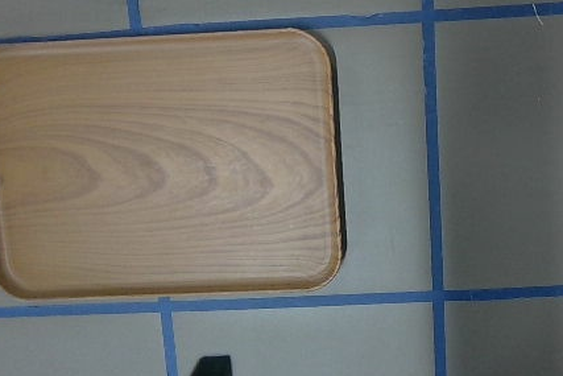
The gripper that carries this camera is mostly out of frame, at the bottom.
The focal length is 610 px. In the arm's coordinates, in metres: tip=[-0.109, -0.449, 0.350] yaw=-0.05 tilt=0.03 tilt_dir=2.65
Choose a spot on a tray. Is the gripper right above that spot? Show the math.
Tray: pixel (166, 164)
Spot straight below the gripper: (398, 174)
Offset right in the image ≈ -0.199 m
Offset up in the image ≈ 0.012 m
Image right, in the arm's axes = (cos(yaw), sin(yaw)) = (cos(-0.05), sin(-0.05)) = (0.999, -0.050)
Image up, in the arm's axes = (-sin(yaw), cos(yaw)) = (0.050, 0.999)
Move = offset right × image right + offset up × image up = -0.199 × (0.999, -0.050) + 0.012 × (0.050, 0.999) = (-0.198, 0.022) m
Goal = tip + move = (-0.109, -0.449) + (-0.198, 0.022) = (-0.307, -0.427) m
Distance to move = √((-0.198)² + 0.022²) = 0.199 m
Lined up (within 0.02 m)? 0.199 ≥ 0.02, so no
